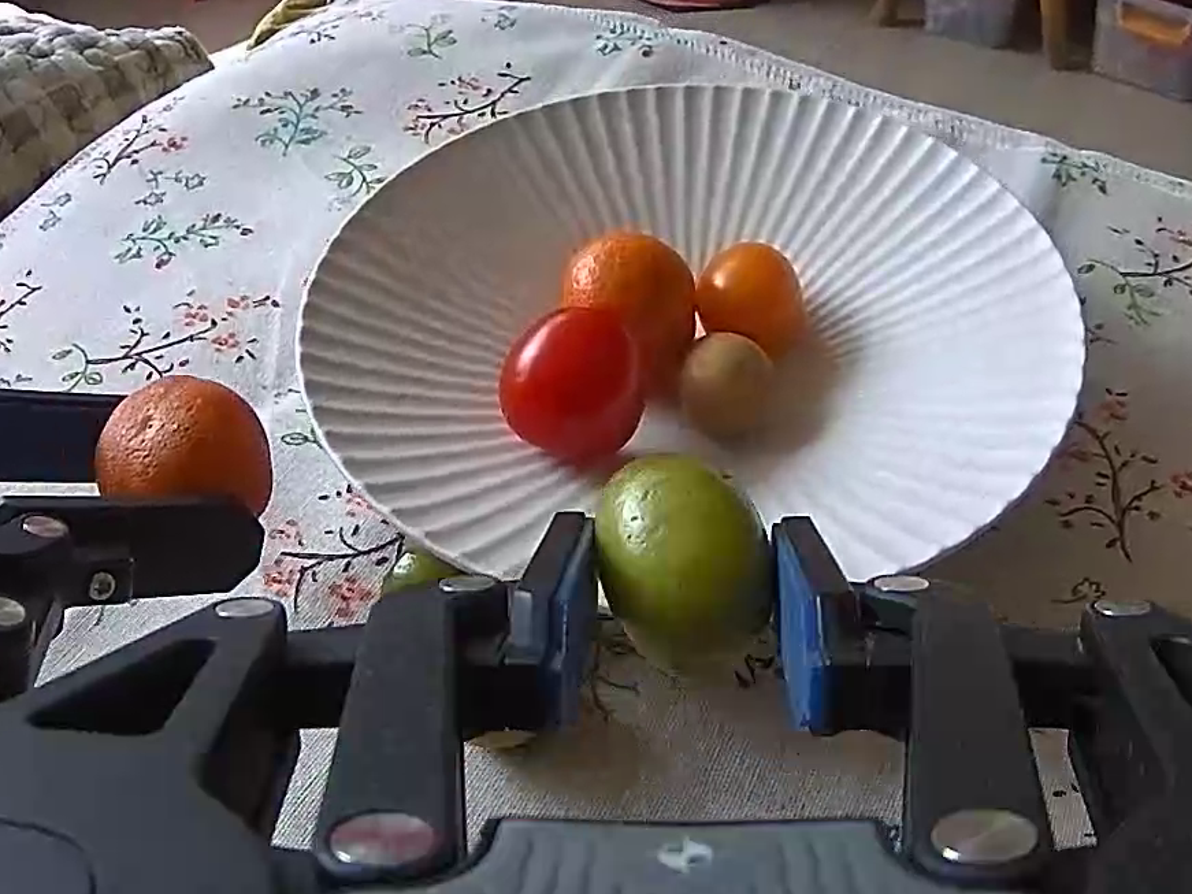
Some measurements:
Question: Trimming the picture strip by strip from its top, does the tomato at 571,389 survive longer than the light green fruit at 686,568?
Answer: No.

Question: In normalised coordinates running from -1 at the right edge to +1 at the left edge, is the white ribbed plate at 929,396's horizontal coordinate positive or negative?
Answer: Negative.

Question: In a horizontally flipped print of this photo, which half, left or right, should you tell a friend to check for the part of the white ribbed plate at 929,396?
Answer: Left.

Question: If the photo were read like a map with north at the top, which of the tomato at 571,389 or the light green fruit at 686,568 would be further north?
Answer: The tomato.

